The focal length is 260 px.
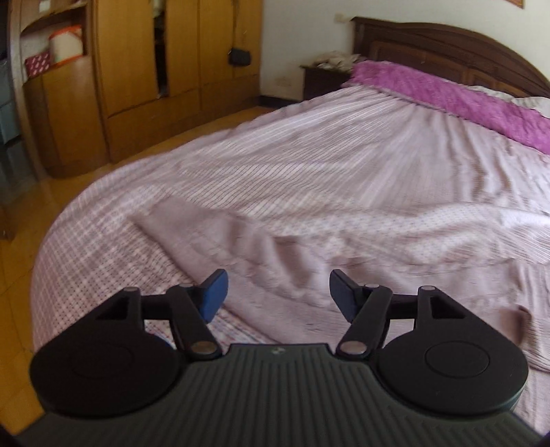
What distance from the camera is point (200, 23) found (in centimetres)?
146.4

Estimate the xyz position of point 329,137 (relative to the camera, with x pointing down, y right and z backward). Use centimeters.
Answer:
(-17.2, 11.6, -55.5)

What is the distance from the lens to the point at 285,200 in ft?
1.094

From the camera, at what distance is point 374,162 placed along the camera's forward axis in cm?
46.8

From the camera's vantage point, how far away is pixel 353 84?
1.226 metres

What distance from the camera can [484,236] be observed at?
0.966ft

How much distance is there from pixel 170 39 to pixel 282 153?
1538mm

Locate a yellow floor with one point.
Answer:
(21,241)

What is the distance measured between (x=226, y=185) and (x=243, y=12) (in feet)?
7.278

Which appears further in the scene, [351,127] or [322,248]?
[351,127]

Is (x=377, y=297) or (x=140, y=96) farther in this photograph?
(x=140, y=96)

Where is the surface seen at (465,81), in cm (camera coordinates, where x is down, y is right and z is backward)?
(-95.8, 136.1, -130.5)

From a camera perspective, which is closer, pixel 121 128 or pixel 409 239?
pixel 409 239

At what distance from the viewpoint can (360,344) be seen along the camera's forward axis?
0.200 feet

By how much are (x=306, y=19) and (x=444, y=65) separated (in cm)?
125.1

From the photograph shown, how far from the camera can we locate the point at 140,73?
4.253 feet

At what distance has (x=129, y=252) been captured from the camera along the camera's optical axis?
0.244 meters

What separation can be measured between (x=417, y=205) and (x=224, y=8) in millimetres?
2150

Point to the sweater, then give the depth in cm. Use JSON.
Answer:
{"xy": [261, 261], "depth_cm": 25.0}
